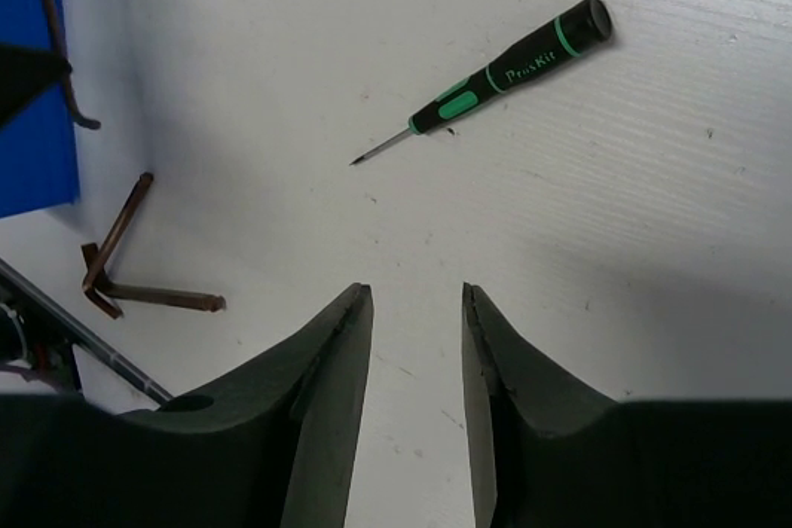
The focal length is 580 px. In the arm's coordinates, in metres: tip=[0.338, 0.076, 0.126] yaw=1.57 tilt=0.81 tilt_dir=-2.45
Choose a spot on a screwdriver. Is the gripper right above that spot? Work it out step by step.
Screwdriver: at (583, 26)
Where the gripper would land: (579, 206)
Offset right in the picture: about 0.003 m
Offset up in the picture: about 0.070 m
Picture right, in the arm's axes = (cos(yaw), sin(yaw)) = (cos(1.57), sin(1.57)) = (0.001, 1.000)
Picture up, in the arm's axes = (-sin(yaw), cos(yaw)) = (-1.000, 0.001)
Move = offset right * picture right + offset up * picture up = 0.003 * (0.001, 1.000) + 0.070 * (-1.000, 0.001) = (-0.070, 0.003) m
Target = tip + move = (0.338, 0.076) + (-0.070, 0.003) = (0.268, 0.079) m
Length of the move = sqrt((-0.070)^2 + 0.003^2) = 0.070 m
Lined up (within 0.02 m)? 0.070 >= 0.02, so no
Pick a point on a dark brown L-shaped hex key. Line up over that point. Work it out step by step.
Dark brown L-shaped hex key: at (101, 289)
Where the gripper would land: (579, 206)
Offset right in the picture: about -0.410 m
Offset up in the picture: about -0.132 m
Picture right, in the arm's axes = (cos(yaw), sin(yaw)) = (cos(1.57), sin(1.57)) = (0.001, 1.000)
Picture up, in the arm's axes = (-sin(yaw), cos(yaw)) = (-1.000, 0.001)
Move = offset right * picture right + offset up * picture up = -0.410 * (0.001, 1.000) + (-0.132) * (-1.000, 0.001) = (0.132, -0.410) m
Target = tip + move = (0.338, 0.076) + (0.132, -0.410) = (0.470, -0.334) m
Length of the move = sqrt(0.132^2 + (-0.410)^2) = 0.431 m
Already lined up (within 0.02 m)? 0.431 >= 0.02, so no
